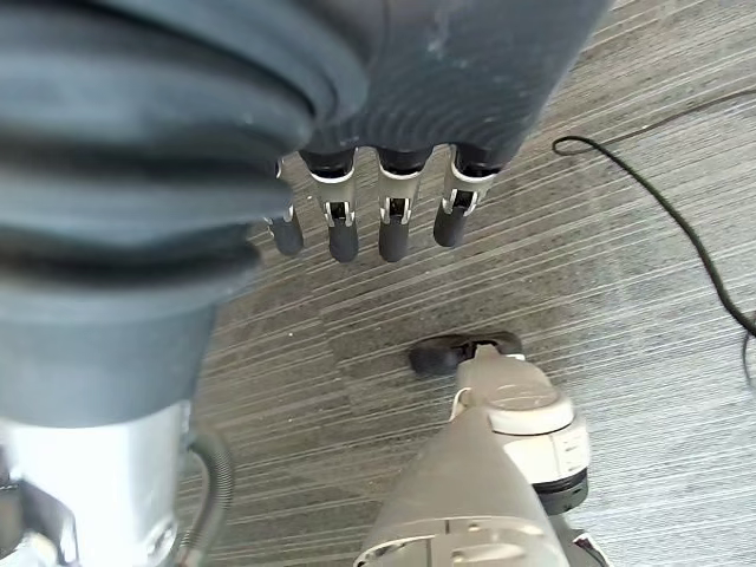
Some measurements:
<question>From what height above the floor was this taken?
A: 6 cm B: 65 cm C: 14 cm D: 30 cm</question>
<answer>B: 65 cm</answer>
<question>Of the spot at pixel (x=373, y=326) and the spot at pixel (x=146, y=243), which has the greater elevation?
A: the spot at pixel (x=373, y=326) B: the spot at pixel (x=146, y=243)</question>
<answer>B: the spot at pixel (x=146, y=243)</answer>
